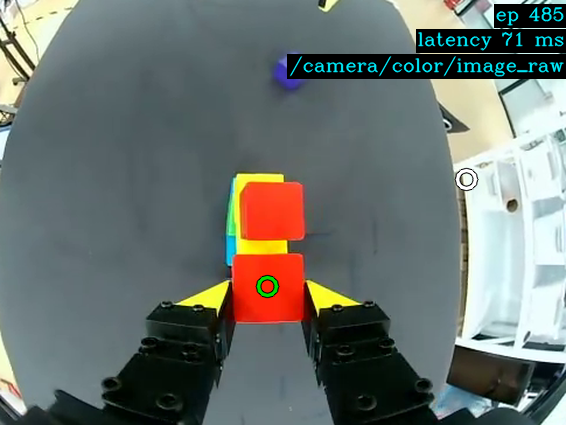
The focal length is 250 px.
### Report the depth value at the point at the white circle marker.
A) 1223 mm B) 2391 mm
A

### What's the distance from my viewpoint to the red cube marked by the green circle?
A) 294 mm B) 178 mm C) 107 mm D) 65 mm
C

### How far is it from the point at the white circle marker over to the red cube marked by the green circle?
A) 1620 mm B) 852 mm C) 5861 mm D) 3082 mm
A

